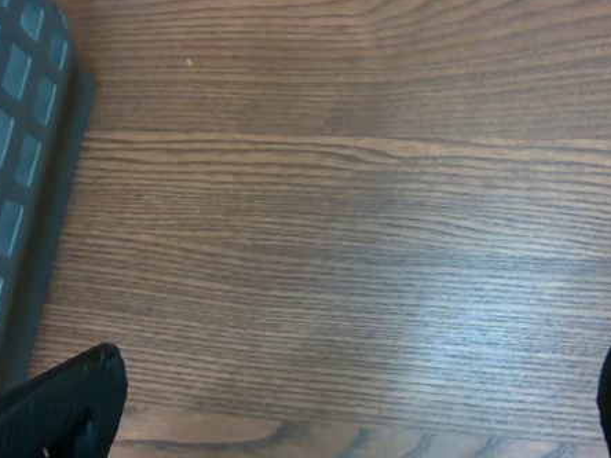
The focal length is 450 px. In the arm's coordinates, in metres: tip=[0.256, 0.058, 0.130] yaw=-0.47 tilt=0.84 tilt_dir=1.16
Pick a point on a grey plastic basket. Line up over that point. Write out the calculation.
Grey plastic basket: pixel (3, 87)
Going straight down, the gripper lands at: (370, 382)
Error right in the picture ≈ -0.167 m
Error up in the picture ≈ 0.123 m
Picture right, in the arm's axes = (cos(yaw), sin(yaw)) = (cos(-0.47), sin(-0.47)) = (0.892, -0.453)
Picture up, in the arm's axes = (-sin(yaw), cos(yaw)) = (0.453, 0.892)
Move = error right × picture right + error up × picture up = -0.167 × (0.892, -0.453) + 0.123 × (0.453, 0.892) = (-0.093, 0.185) m
New position = tip + move = (0.256, 0.058) + (-0.093, 0.185) = (0.163, 0.243) m
Distance to move = √((-0.093)² + 0.185²) = 0.207 m
Lined up to begin with (within 0.02 m)? 0.207 ≥ 0.02, so no
